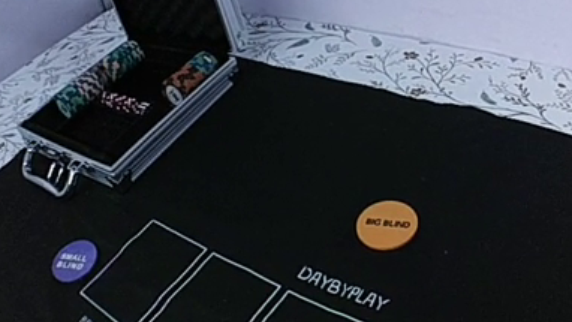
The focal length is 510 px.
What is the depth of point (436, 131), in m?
0.474
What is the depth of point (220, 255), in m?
0.388
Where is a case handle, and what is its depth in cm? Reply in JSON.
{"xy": [57, 184], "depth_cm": 47.2}
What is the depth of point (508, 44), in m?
0.559
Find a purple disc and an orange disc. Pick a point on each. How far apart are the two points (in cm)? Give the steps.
Purple disc: pixel (74, 261), depth ~ 39.0 cm
Orange disc: pixel (387, 223), depth ~ 39.3 cm
Gap across the image ~ 27.4 cm
Depth gap = 39.3 - 39.0 = 0.3 cm
Total distance = sqrt(gap across the image**2 + depth gap**2) = sqrt(27.4**2 + 0.3**2) = 27.4 cm
